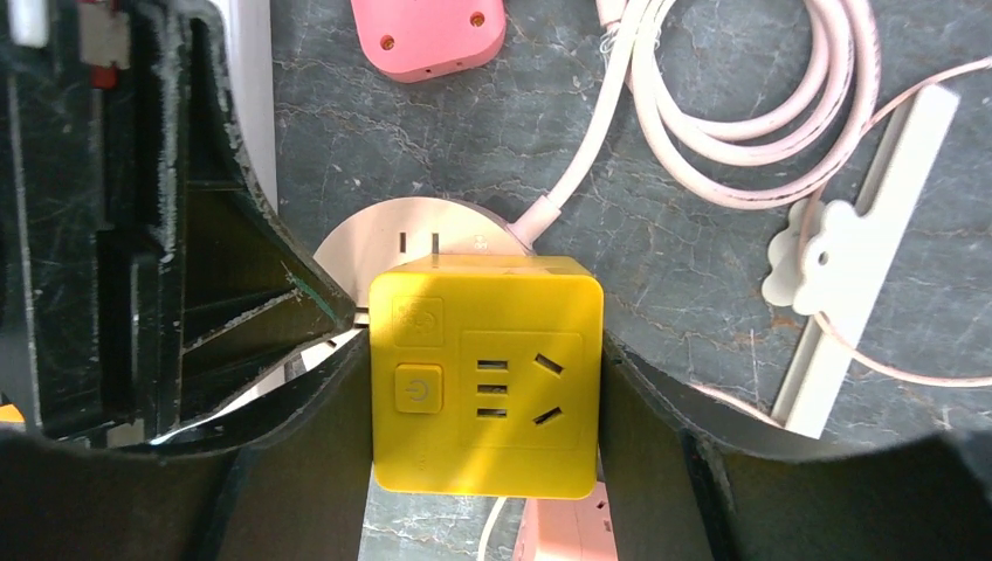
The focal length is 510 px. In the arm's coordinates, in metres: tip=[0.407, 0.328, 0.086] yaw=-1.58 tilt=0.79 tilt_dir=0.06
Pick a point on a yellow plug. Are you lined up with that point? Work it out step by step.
Yellow plug: pixel (483, 320)
Where the gripper would land if lowered straight down: (488, 338)
Error right in the picture ≈ 0.001 m
Error up in the picture ≈ 0.010 m
Picture right, in the arm's axes = (cos(yaw), sin(yaw)) = (cos(-1.58), sin(-1.58)) = (-0.009, -1.000)
Picture up, in the arm's axes = (-sin(yaw), cos(yaw)) = (1.000, -0.009)
Move = error right × picture right + error up × picture up = 0.001 × (-0.009, -1.000) + 0.010 × (1.000, -0.009) = (0.010, -0.001) m
New position = tip + move = (0.407, 0.328) + (0.010, -0.001) = (0.417, 0.327) m
Length of the move = √(0.010² + (-0.001)²) = 0.010 m
Lined up (within 0.02 m)? 0.010 < 0.02, so yes
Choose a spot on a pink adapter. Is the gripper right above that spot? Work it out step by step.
Pink adapter: pixel (435, 37)
Where the gripper would land if lowered straight down: (488, 338)
Error right in the picture ≈ -0.024 m
Error up in the picture ≈ 0.106 m
Picture right, in the arm's axes = (cos(yaw), sin(yaw)) = (cos(-1.58), sin(-1.58)) = (-0.009, -1.000)
Picture up, in the arm's axes = (-sin(yaw), cos(yaw)) = (1.000, -0.009)
Move = error right × picture right + error up × picture up = -0.024 × (-0.009, -1.000) + 0.106 × (1.000, -0.009) = (0.106, 0.023) m
New position = tip + move = (0.407, 0.328) + (0.106, 0.023) = (0.513, 0.351) m
Length of the move = √(0.106² + 0.023²) = 0.108 m
Lined up (within 0.02 m)? 0.108 ≥ 0.02, so no
